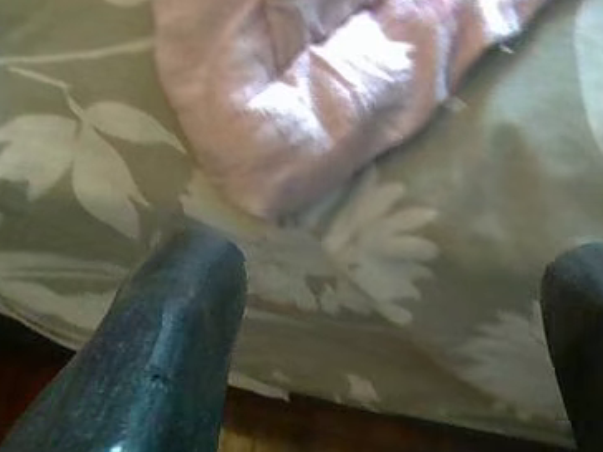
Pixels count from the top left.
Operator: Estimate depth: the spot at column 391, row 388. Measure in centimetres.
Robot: 38.0
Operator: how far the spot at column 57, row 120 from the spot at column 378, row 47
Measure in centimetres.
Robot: 13.1
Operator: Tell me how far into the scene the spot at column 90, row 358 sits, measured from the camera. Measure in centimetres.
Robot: 6.6
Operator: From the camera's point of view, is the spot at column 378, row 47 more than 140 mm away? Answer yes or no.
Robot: Yes.
